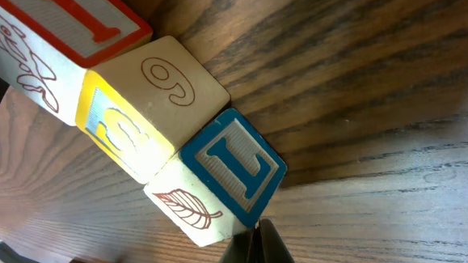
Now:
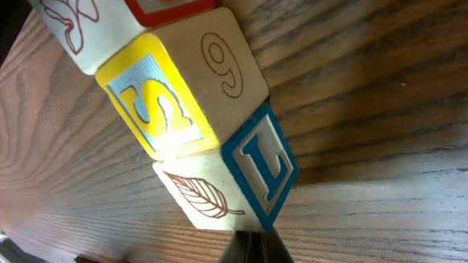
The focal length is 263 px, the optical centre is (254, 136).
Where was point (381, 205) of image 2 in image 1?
[341, 219]
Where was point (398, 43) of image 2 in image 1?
[340, 87]
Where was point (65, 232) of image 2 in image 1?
[59, 237]
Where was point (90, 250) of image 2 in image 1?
[84, 254]
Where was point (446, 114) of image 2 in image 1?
[384, 146]
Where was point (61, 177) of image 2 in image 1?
[53, 187]
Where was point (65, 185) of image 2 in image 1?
[57, 194]
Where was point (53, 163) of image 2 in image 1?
[45, 174]
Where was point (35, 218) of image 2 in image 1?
[30, 224]
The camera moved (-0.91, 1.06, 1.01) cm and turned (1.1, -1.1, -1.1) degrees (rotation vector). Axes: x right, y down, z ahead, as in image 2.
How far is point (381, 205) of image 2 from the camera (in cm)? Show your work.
In image 1: (341, 219)
Lens distortion: small
Without the rotation = (341, 219) rotated by (-1.1, 1.1, 1.1) degrees = (346, 227)
Disparity in x = 346 - 381 = -35 px
Pixels from centre = 346 - 254 = 92 px
Depth = (focal length * move right - pixels from centre * move ahead) / disparity = (263 * (-0.91) - 92 * 1.01) / (-35) = (-239.33 - 92.92) / (-35) = -332.25 / (-35) = 9.5 cm
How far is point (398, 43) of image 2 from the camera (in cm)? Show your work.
In image 1: (340, 87)
Lens distortion: small
Without the rotation = (340, 87) rotated by (-1.1, 1.1, 1.1) degrees = (346, 94)
Disparity in x = 346 - 398 = -52 px
Pixels from centre = 346 - 254 = 92 px
Depth = (focal length * move right - pixels from centre * move ahead) / disparity = (263 * (-0.91) - 92 * 1.01) / (-52) = (-239.33 - 92.92) / (-52) = -332.25 / (-52) = 6.4 cm
